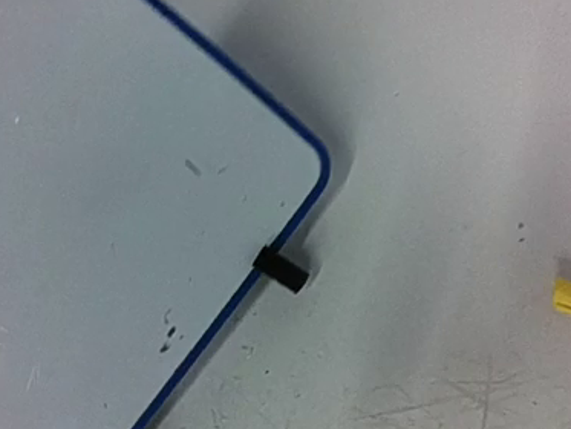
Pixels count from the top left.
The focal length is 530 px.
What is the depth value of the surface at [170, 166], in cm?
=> Approximately 26.3 cm
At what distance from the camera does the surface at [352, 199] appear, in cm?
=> Approximately 31.4 cm
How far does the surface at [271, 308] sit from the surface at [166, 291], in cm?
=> Approximately 6.5 cm
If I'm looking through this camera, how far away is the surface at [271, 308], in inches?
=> Approximately 12.1 in
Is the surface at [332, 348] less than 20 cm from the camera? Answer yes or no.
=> No
